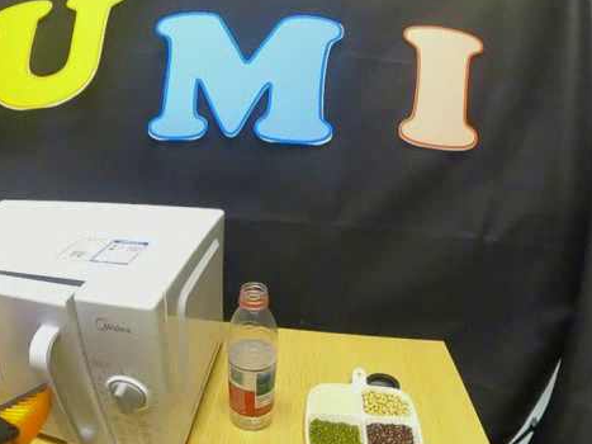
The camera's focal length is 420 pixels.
Give the 3D distance separating the surface at (167,64) and the surface at (36,146). Roughly is fine.
13 inches
From the camera, how far is the surface at (207,187)? Roughly is fine.
Looks like 29 inches.
Can you tell how far the surface at (448,105) is from the camera? Roughly is fine.
It's 29 inches away.
Estimate how far from the lens the surface at (204,136) is. Roughly is fine.
Depth: 29 inches.
